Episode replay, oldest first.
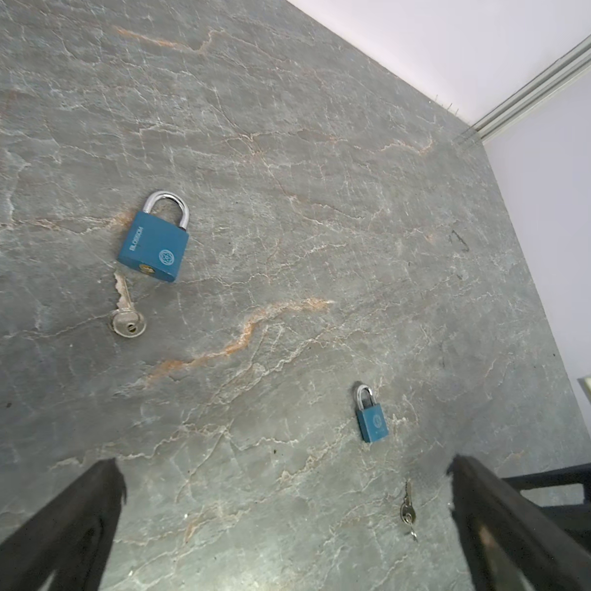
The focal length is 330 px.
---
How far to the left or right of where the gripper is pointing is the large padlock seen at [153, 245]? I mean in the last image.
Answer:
left by 80mm
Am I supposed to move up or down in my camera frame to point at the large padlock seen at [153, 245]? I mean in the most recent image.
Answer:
up
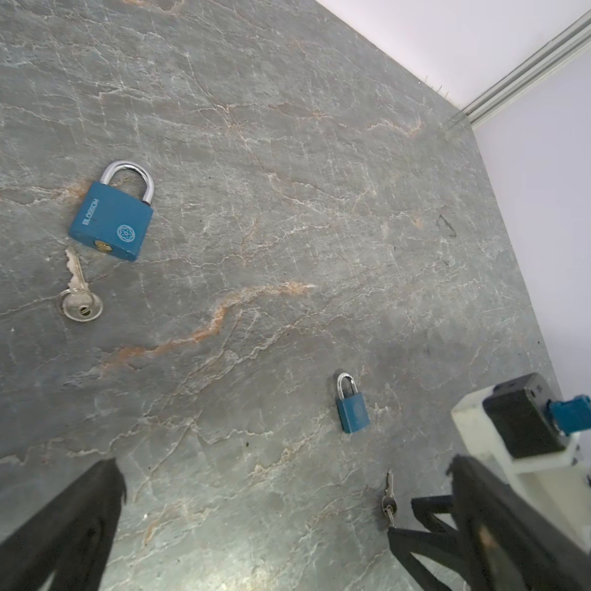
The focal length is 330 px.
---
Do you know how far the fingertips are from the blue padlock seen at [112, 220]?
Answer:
169mm
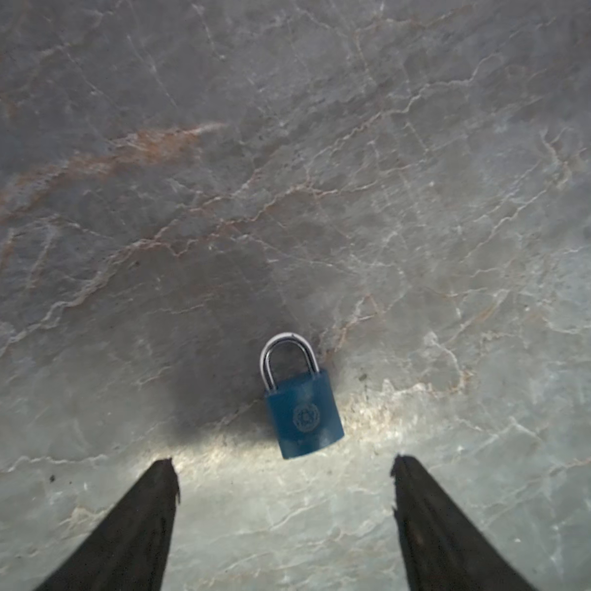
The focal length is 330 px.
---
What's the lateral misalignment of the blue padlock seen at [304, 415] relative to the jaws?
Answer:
right by 10mm
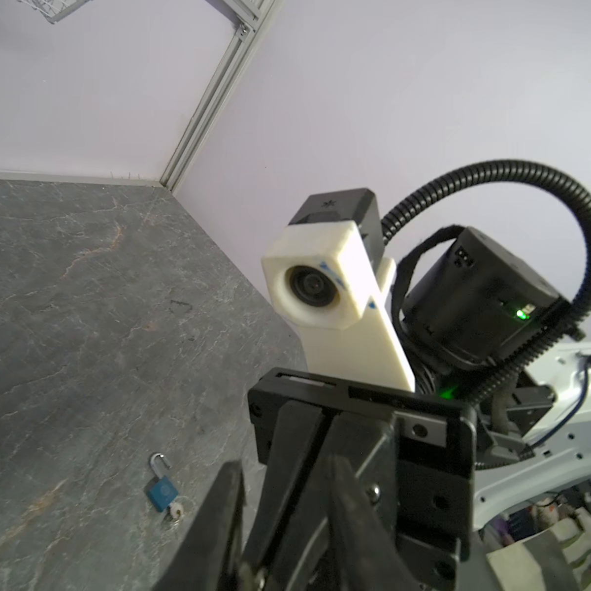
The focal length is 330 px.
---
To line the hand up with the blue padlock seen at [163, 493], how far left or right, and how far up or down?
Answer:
left by 119mm, then down by 246mm
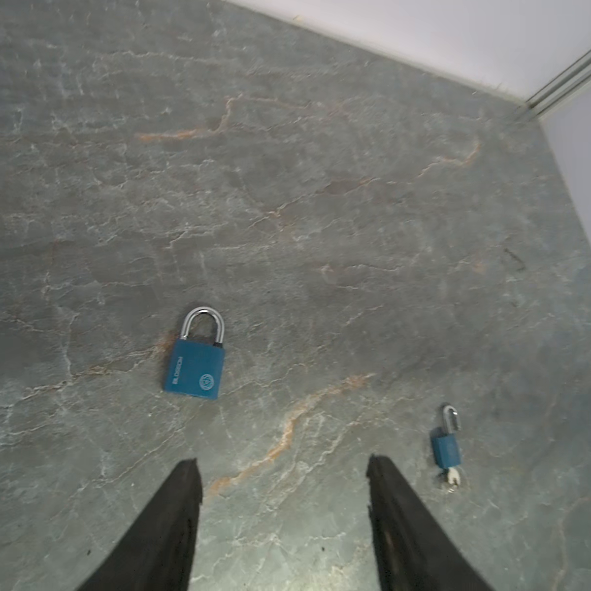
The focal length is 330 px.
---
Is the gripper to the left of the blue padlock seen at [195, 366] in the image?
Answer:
nope
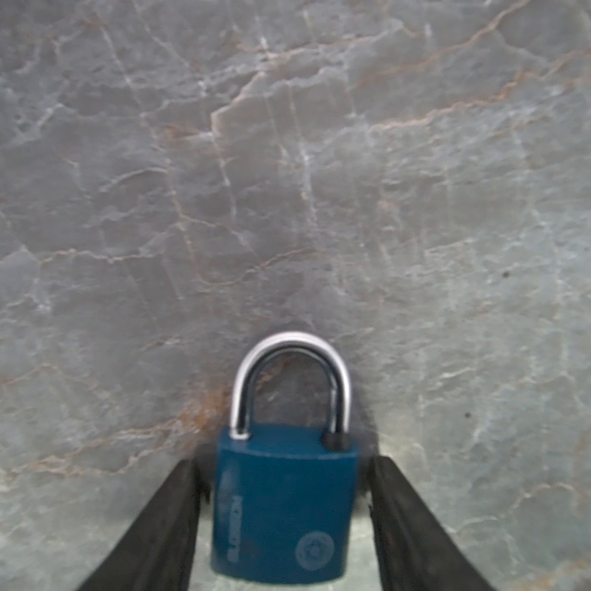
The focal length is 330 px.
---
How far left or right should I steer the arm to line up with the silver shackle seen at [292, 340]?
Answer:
right by 5mm
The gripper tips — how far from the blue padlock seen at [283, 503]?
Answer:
10mm
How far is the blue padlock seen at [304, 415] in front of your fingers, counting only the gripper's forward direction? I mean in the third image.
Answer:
27mm
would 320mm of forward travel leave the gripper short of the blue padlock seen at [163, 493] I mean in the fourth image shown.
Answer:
nope
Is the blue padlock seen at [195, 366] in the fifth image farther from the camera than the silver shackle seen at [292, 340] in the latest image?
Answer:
yep
